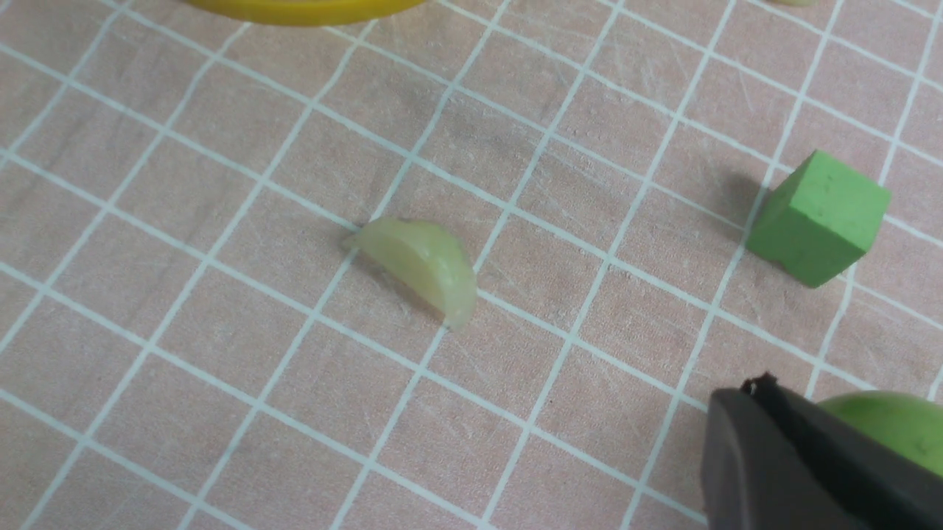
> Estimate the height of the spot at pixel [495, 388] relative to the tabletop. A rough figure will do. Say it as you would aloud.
zero inches
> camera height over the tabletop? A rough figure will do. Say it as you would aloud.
eleven inches
